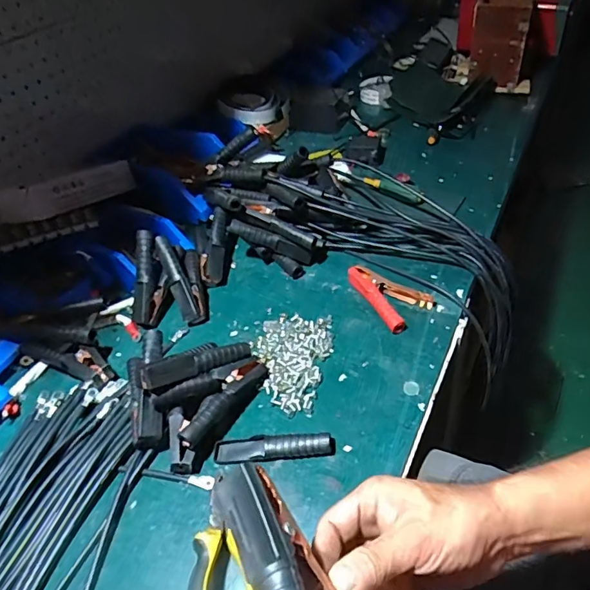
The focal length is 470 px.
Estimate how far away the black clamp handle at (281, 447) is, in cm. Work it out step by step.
Edges: (215, 452), (334, 443)
Actual size ≈ 14.1 cm
Size in pixels = √((334 - 215)² + (452 - 443)²) = 119 px
Distance = focal length · actual size / size in pixels = 470 · 14.1 / 119 = 55.7 cm
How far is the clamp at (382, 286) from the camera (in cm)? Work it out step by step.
Edges: (353, 266), (406, 328)
Actual size ≈ 12.6 cm
Size in pixels = √((406 - 353)² + (328 - 266)²) = 82 px
Distance = focal length · actual size / size in pixels = 470 · 12.6 / 82 = 72.2 cm
